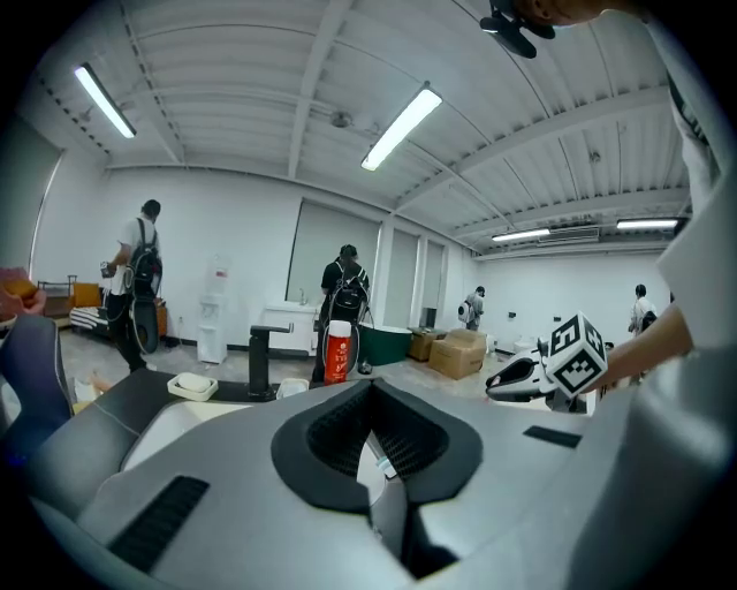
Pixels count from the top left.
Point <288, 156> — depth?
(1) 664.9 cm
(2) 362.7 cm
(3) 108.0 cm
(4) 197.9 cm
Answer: 4
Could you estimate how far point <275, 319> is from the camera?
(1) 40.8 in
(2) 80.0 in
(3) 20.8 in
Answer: 2
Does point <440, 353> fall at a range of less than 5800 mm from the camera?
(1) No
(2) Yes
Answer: 2
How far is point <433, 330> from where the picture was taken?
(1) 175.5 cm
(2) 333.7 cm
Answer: 2
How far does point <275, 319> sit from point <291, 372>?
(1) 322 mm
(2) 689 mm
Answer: 2
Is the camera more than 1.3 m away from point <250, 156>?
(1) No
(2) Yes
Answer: 2
